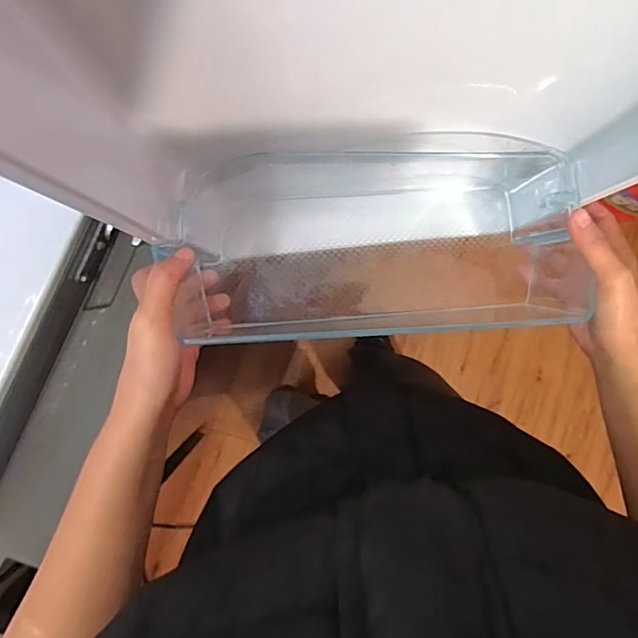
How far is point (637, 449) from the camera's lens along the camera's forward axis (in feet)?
1.091

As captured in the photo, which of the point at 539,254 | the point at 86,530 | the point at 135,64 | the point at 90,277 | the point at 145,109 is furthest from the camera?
the point at 90,277

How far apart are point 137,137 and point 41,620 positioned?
0.900ft

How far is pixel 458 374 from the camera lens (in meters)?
1.349

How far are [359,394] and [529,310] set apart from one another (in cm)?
17.2

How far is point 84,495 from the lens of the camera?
12.73 inches

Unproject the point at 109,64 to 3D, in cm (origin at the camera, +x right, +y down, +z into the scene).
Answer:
(-8.9, -10.9, 20.4)

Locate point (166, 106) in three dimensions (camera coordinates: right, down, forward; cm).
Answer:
(-8.3, -11.6, 26.0)

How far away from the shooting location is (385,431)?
0.398 m

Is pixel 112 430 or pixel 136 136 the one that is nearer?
pixel 136 136

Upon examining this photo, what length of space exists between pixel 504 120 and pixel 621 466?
26.8 cm

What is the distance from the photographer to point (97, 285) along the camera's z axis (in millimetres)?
528

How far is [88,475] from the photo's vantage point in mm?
327

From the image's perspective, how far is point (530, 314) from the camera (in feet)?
1.396

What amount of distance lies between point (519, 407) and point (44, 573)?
1.273m

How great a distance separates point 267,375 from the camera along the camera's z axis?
139.0 centimetres

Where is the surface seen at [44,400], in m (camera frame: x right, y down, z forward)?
(-0.273, 0.077, 0.530)

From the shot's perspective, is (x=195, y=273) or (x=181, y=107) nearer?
(x=181, y=107)

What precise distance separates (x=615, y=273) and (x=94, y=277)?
1.577ft

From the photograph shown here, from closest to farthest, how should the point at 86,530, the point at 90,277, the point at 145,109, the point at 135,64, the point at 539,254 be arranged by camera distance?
the point at 135,64 → the point at 145,109 → the point at 86,530 → the point at 539,254 → the point at 90,277

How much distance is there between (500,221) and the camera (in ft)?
1.457

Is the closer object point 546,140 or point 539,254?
point 546,140

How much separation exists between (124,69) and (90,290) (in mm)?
353
